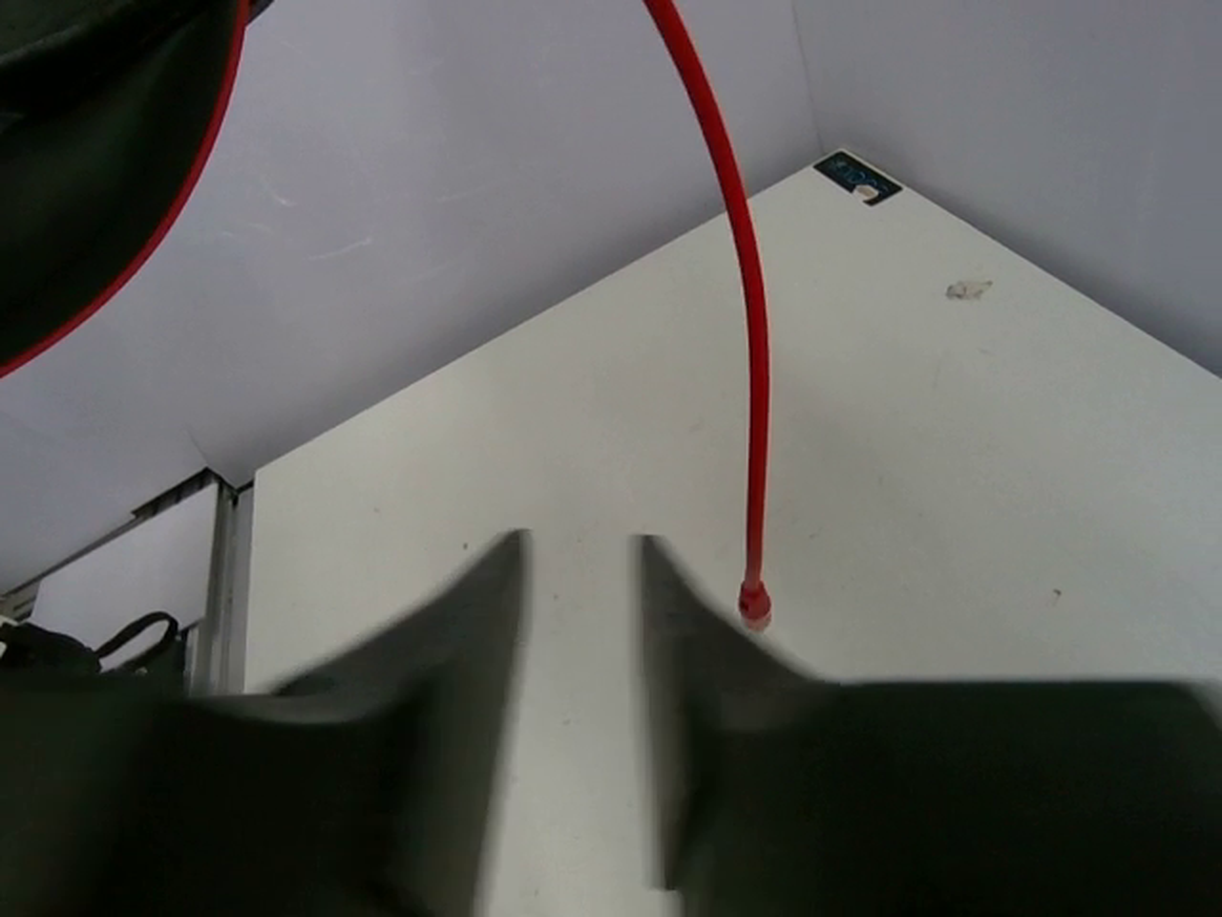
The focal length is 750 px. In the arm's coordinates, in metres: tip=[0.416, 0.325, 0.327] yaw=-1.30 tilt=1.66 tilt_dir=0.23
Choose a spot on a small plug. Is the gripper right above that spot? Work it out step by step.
Small plug: pixel (755, 604)
Spot straight below the gripper: below the image
Error right in the image ≈ -0.004 m
Error up in the image ≈ 0.176 m
Image right, in the arm's axes = (cos(yaw), sin(yaw)) = (cos(-1.30), sin(-1.30)) = (0.267, -0.964)
Image up, in the arm's axes = (-sin(yaw), cos(yaw)) = (0.964, 0.267)
Move = error right × image right + error up × image up = -0.004 × (0.267, -0.964) + 0.176 × (0.964, 0.267) = (0.169, 0.051) m
Target = tip + move = (0.416, 0.325) + (0.169, 0.051) = (0.585, 0.376) m
Distance to move = √(0.169² + 0.051²) = 0.177 m
Lined up (within 0.02 m)? 0.177 ≥ 0.02, so no
